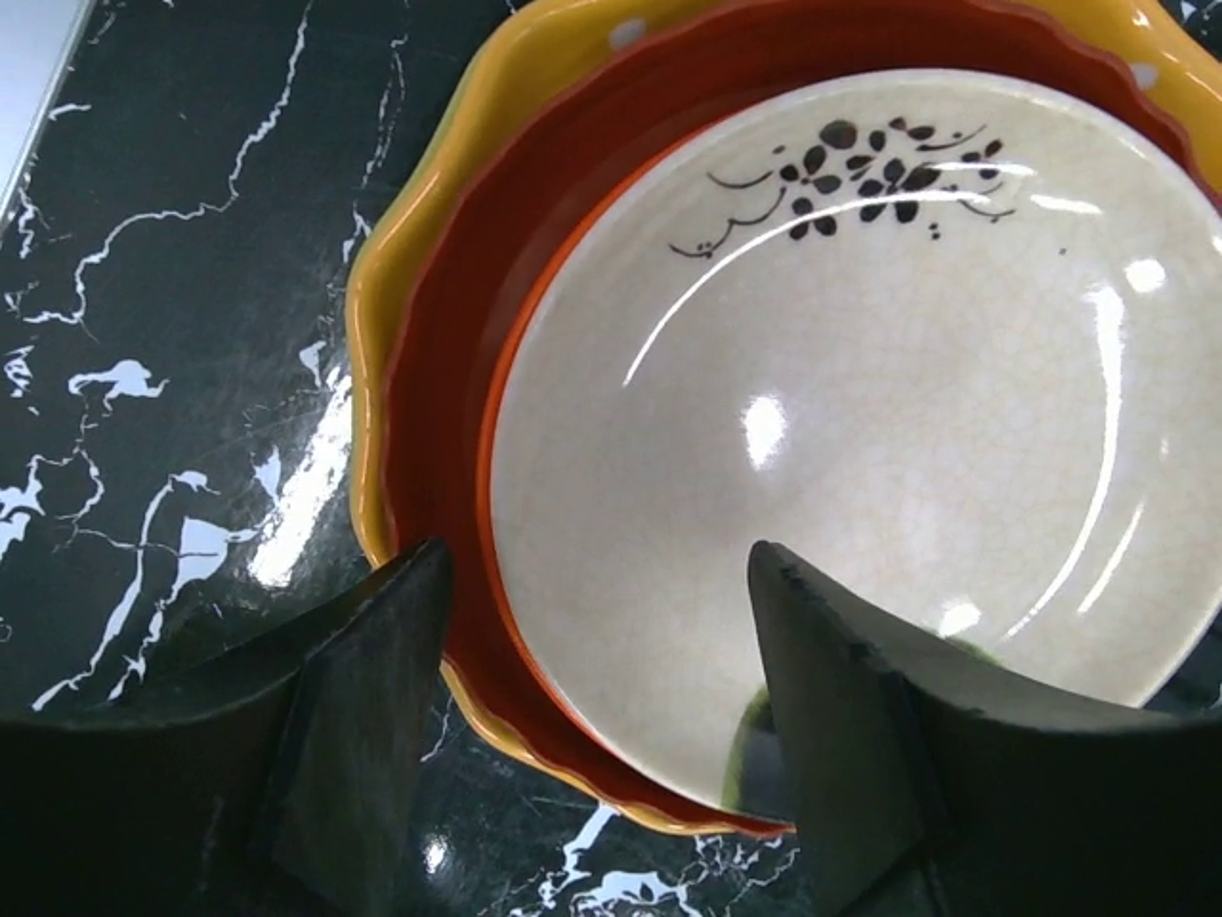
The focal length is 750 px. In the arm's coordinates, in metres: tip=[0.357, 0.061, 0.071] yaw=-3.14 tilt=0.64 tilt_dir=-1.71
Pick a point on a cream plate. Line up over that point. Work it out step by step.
Cream plate: pixel (892, 329)
Where the gripper would land: (601, 552)
Error right in the image: about 0.062 m
Error up in the image: about 0.046 m
Image right, in the arm's axes = (cos(yaw), sin(yaw)) = (cos(-3.14), sin(-3.14)) = (-1.000, -0.002)
Image up, in the arm's axes = (-sin(yaw), cos(yaw)) = (0.002, -1.000)
Move = error right * image right + error up * image up = 0.062 * (-1.000, -0.002) + 0.046 * (0.002, -1.000) = (-0.062, -0.046) m
Goal = tip + move = (0.357, 0.061) + (-0.062, -0.046) = (0.295, 0.015) m
Length of the move = sqrt((-0.062)^2 + (-0.046)^2) = 0.077 m
Already lined up (within 0.02 m)? 0.077 >= 0.02, so no
